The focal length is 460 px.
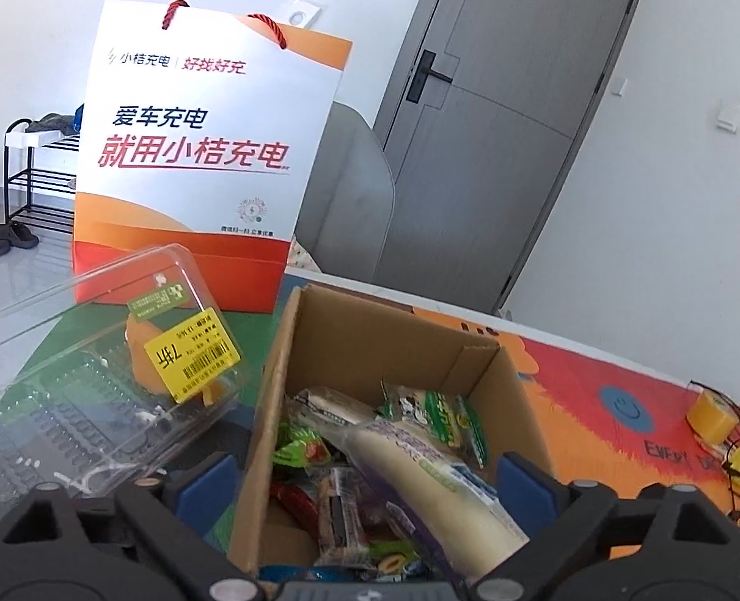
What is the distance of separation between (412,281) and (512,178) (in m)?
0.665

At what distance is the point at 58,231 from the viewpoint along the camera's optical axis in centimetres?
176.9

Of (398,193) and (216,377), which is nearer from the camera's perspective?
(216,377)

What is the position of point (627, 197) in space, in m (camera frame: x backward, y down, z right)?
(-1.409, -0.388, 0.908)

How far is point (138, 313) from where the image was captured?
236 millimetres

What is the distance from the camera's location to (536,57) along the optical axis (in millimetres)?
1614

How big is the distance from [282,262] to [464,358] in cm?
19.2

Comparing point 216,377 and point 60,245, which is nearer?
point 216,377

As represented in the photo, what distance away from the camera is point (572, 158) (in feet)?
5.966

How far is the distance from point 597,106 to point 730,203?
951mm

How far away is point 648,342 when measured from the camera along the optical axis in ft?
3.818

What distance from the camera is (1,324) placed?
171 mm

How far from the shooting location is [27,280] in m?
1.424

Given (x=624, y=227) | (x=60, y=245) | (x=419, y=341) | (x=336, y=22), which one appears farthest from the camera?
(x=60, y=245)

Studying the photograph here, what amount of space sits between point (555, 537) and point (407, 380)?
0.257 metres

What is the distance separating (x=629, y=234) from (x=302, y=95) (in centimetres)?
139.4

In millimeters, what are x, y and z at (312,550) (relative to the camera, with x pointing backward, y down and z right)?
(-226, 138, -32)

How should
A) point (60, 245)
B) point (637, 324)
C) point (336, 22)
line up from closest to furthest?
1. point (637, 324)
2. point (336, 22)
3. point (60, 245)

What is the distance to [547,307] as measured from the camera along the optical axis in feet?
5.851

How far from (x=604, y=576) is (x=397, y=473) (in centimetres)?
15.6

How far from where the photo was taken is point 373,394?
1.088 ft

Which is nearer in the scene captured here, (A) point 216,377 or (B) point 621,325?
(A) point 216,377

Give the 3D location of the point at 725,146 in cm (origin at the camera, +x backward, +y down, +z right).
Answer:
(-96.0, -48.1, 101.6)
